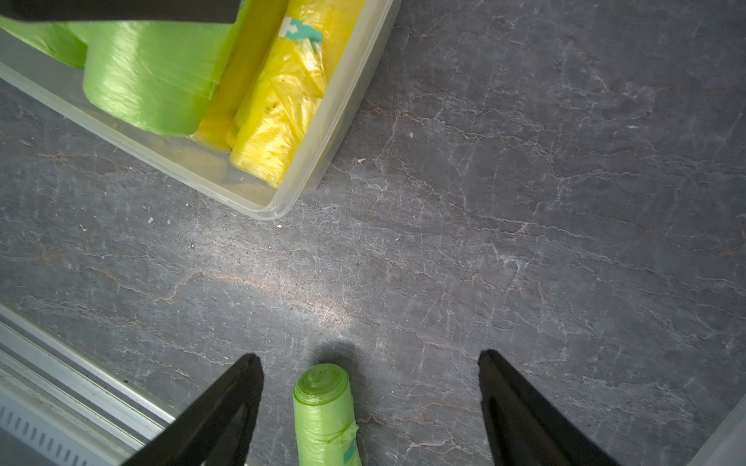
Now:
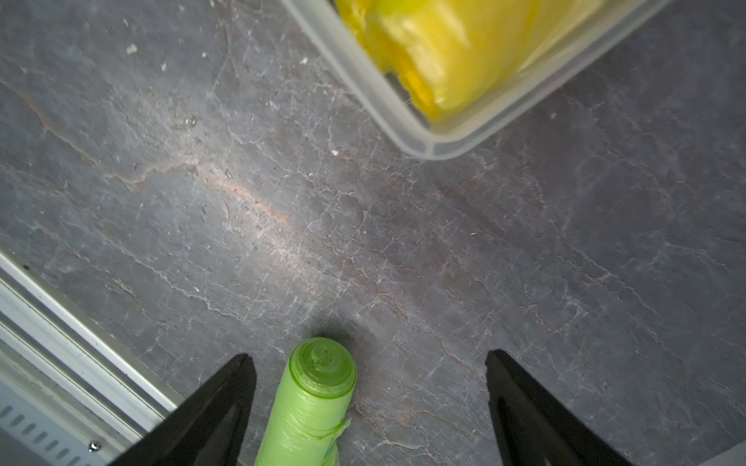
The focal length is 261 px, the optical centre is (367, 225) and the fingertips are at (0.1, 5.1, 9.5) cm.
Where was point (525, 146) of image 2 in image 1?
[402, 163]
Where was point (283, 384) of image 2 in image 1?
[295, 409]
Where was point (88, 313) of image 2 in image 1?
[165, 401]
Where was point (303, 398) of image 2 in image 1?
[307, 411]
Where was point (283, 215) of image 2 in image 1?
[262, 282]
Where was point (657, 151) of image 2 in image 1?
[505, 119]
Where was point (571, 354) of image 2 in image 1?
[536, 305]
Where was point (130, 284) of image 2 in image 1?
[185, 369]
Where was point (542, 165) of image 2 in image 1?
[422, 169]
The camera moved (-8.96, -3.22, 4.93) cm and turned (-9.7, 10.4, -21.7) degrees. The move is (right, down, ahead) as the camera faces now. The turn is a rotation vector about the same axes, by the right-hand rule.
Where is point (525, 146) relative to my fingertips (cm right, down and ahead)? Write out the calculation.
Same point in image 1: (402, 163)
Lens distortion: small
Corrected for the turn = (402, 163) rotated by (9.7, -10.4, 21.7) degrees = (386, 126)
Disparity in x = 386 - 525 = -139 px
Pixels from centre = 386 - 367 = 19 px
Depth = (focal length * move right - pixels from centre * move ahead) / disparity = (261 * (-8.96) - 19 * 4.93) / (-139) = (-2338.56 - 93.67) / (-139) = -2432.23 / (-139) = 17.5 cm
Right of the camera ~ 10.6 cm
Down from the camera ~ -5.0 cm
From the fingertips = (right, down, depth) - fingertips = (10.6, -5.0, 17.5) - (0.1, 5.1, 9.5) = (10.5, -10.1, 8.0) cm
Between the fingers? no
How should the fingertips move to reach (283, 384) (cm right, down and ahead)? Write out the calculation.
Same point in image 1: (295, 409)
Lens distortion: small
Corrected for the turn = (295, 409) rotated by (9.7, -10.4, 21.7) degrees = (194, 316)
Disparity in x = 194 - 283 = -89 px
Pixels from centre = 194 - 367 = -173 px
Depth = (focal length * move right - pixels from centre * move ahead) / disparity = (261 * (-8.96) - (-173) * 4.93) / (-89) = (-2338.56 - (-852.89)) / (-89) = -1485.67 / (-89) = 16.7 cm
Right of the camera ~ -5.4 cm
Down from the camera ~ 9.5 cm
From the fingertips = (right, down, depth) - fingertips = (-5.4, 9.5, 16.7) - (0.1, 5.1, 9.5) = (-5.5, 4.4, 7.2) cm
Between the fingers? no
